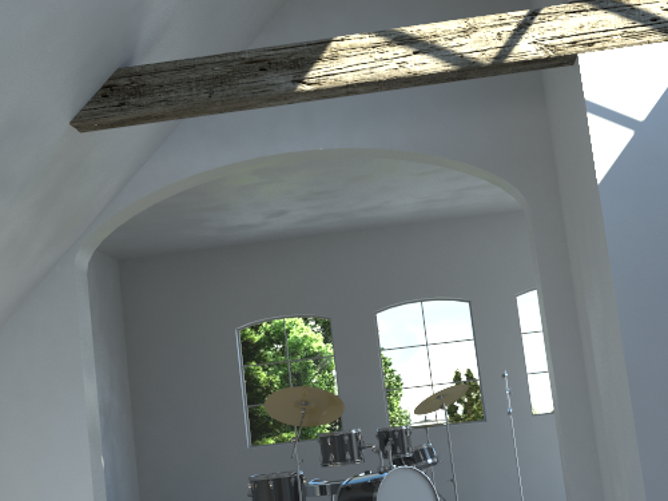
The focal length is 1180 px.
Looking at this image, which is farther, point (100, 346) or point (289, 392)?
point (100, 346)

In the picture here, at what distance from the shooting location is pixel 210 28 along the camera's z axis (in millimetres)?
6118

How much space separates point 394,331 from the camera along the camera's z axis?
11.8 m

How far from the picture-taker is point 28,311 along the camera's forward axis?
6.67 m

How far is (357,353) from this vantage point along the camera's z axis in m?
11.7

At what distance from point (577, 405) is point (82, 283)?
9.40 ft

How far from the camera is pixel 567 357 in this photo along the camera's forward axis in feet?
21.0

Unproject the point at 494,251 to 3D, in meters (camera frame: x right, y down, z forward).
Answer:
(1.58, 0.01, 11.69)

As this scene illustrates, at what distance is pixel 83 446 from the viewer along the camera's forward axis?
6.54 meters

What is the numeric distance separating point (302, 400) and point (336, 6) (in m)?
3.48

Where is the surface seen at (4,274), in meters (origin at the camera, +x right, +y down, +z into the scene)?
(-1.72, 0.13, 6.15)

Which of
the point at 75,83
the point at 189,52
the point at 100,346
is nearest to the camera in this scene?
the point at 75,83

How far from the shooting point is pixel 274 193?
31.0 ft

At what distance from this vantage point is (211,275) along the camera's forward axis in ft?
38.9

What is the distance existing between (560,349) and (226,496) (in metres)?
5.93

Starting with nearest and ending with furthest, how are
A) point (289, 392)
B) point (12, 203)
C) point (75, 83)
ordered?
point (75, 83)
point (12, 203)
point (289, 392)

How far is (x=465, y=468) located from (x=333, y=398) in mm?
2852

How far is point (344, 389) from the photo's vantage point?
11615mm

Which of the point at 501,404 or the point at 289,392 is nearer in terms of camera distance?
the point at 289,392

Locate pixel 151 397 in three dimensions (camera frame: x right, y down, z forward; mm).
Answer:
(-1816, 1463, 11748)

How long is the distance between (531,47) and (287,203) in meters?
4.81

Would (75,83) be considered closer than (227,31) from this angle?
Yes

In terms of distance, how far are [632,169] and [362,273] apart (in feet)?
21.7
